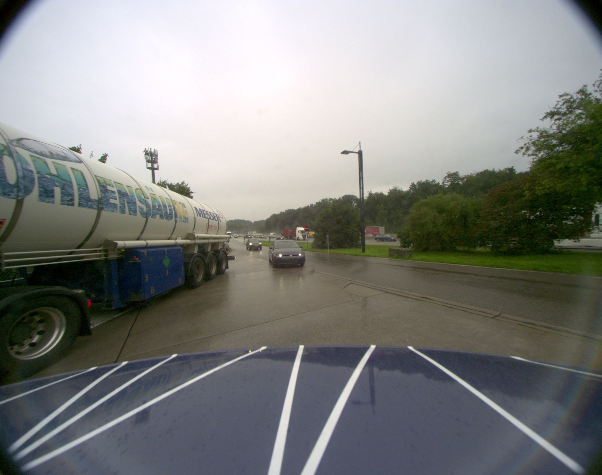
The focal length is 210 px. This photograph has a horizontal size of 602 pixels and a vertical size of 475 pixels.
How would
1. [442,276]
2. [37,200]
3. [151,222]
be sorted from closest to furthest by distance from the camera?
[37,200] → [151,222] → [442,276]

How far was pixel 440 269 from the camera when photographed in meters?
9.39

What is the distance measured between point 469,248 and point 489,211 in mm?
2781

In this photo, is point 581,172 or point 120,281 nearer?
point 120,281

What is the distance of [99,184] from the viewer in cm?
389

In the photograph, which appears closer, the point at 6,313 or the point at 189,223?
the point at 6,313

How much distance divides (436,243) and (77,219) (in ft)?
54.5

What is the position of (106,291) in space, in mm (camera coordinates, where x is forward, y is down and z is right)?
(4089, 995, -3794)

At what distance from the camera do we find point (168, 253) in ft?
19.1

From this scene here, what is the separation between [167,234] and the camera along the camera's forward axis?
582cm

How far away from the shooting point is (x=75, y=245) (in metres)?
3.45

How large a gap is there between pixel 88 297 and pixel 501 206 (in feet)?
57.4

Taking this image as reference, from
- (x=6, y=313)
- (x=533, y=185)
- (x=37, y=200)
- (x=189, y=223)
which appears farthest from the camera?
(x=533, y=185)

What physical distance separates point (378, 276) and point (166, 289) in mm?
7166

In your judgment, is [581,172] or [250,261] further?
[250,261]

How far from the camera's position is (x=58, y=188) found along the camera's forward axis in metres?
3.11

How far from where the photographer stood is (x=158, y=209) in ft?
17.7

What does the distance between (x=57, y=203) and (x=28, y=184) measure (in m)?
0.35

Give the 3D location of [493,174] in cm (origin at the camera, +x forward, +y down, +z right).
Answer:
(7991, -2462, 7239)

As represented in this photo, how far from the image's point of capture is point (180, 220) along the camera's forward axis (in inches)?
251

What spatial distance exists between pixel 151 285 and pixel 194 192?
2606 centimetres

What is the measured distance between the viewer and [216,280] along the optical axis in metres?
8.75

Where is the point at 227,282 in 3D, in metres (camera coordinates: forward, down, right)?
(8.49, 1.70, -3.00)
